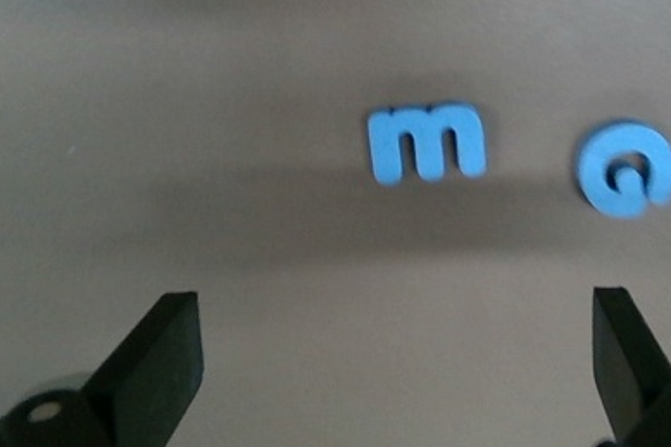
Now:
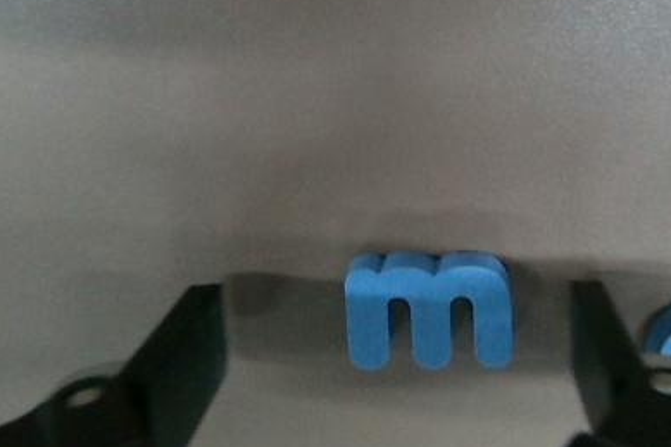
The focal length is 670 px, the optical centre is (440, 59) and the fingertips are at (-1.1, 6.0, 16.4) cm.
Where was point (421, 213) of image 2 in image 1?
[417, 74]
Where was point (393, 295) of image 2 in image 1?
[402, 130]
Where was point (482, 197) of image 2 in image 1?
[456, 63]
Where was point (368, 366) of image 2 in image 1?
[387, 182]
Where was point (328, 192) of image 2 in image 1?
[352, 65]
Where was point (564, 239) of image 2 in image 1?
[515, 86]
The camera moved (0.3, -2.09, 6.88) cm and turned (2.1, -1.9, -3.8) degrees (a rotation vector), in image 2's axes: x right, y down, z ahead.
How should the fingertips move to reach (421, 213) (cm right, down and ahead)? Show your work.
Same point in image 1: (417, 74)
Lens distortion: small
Corrected for the turn = (417, 74) rotated by (-2.1, 1.9, 3.8) degrees = (437, 98)
Disparity in y = 98 - 213 = -115 px
Pixels from centre = 98 - 59 = 39 px
Depth = (focal length · move down - pixels from centre · move ahead) / disparity = (670 · (-2.09) - 39 · 6.88) / (-115) = (-1400.3 - 268.32) / (-115) = -1668.62 / (-115) = 14.5 cm
Right of the camera = (x - centre x) · depth / focal length = (421 - 440) · 14.5 / 670 = -0.4 cm
Down from the camera = (y - centre y) · depth / focal length = (213 - 59) · 14.5 / 670 = 3.3 cm
From the fingertips = (right, down, depth) - fingertips = (-0.4, 3.3, 14.5) - (-1.1, 6.0, 16.4) = (0.7, -2.7, -1.9) cm
Between the fingers? no
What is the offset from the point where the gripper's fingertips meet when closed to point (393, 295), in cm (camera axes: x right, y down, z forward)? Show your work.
Same point in image 1: (402, 130)
Lens distortion: small
Corrected for the turn = (402, 130) rotated by (-2.1, 1.9, 3.8) degrees = (419, 153)
Disparity in y = 153 - 295 = -142 px
Pixels from centre = 153 - 59 = 94 px
Depth = (focal length · move down - pixels from centre · move ahead) / disparity = (670 · (-2.09) - 94 · 6.88) / (-142) = (-1400.3 - 646.72) / (-142) = -2047.02 / (-142) = 14.4 cm
Right of the camera = (x - centre x) · depth / focal length = (393 - 440) · 14.4 / 670 = -1.0 cm
Down from the camera = (y - centre y) · depth / focal length = (295 - 59) · 14.4 / 670 = 5.1 cm
From the fingertips = (right, down, depth) - fingertips = (-1.0, 5.1, 14.4) - (-1.1, 6.0, 16.4) = (0.1, -0.9, -2.0) cm
Between the fingers? maybe
